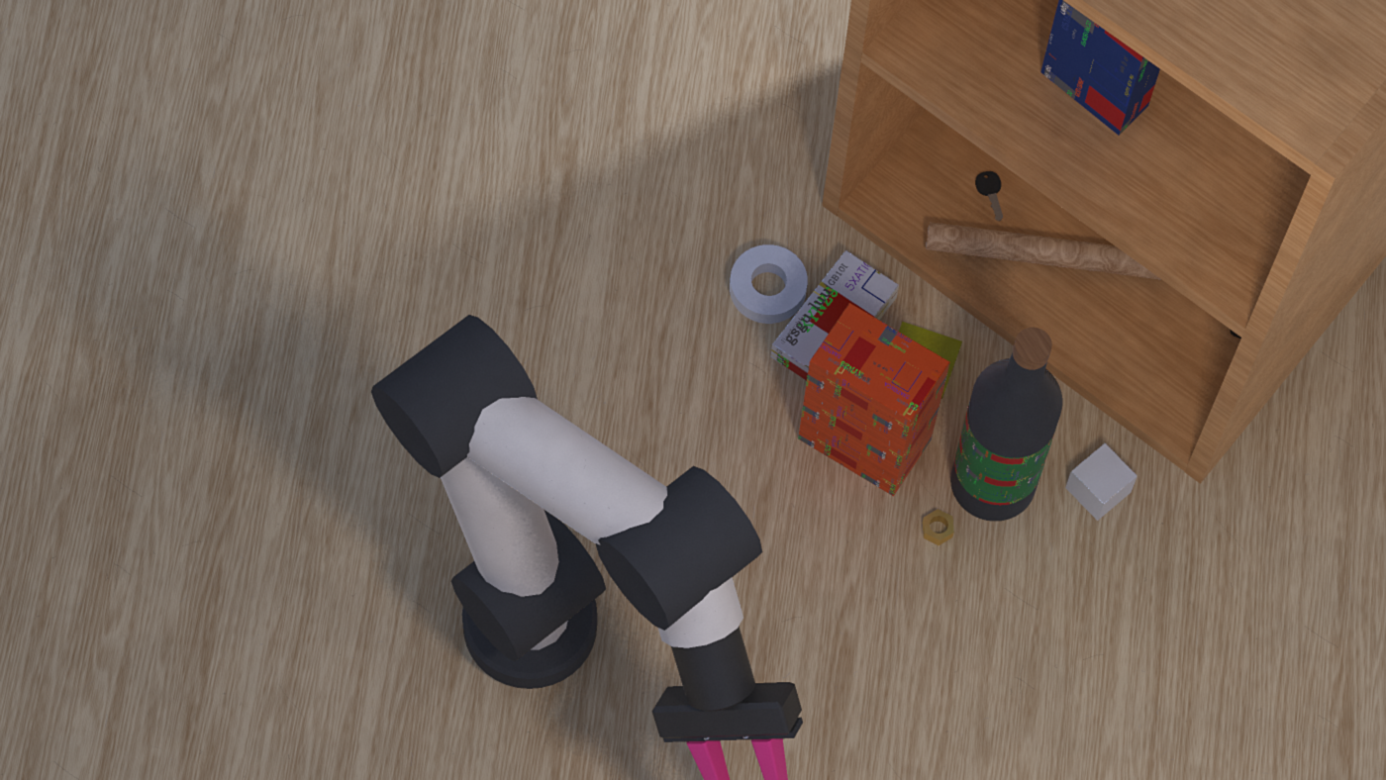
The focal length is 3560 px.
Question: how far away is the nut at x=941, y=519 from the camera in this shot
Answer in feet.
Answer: It's 10.2 ft away.

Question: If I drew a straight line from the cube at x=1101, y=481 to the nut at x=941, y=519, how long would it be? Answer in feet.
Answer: Around 0.5 ft.

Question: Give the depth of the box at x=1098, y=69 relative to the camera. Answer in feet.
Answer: 9.4 ft.

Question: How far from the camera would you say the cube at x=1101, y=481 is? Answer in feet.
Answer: Estimated at 10.2 ft.

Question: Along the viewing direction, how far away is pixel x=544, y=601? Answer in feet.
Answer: 9.6 ft or so.

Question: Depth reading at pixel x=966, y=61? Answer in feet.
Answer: About 9.7 ft from the camera.

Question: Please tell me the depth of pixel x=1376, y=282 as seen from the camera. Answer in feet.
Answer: Close to 10.6 ft.

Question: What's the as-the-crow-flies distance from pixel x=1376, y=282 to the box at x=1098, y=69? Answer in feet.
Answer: roughly 1.6 ft

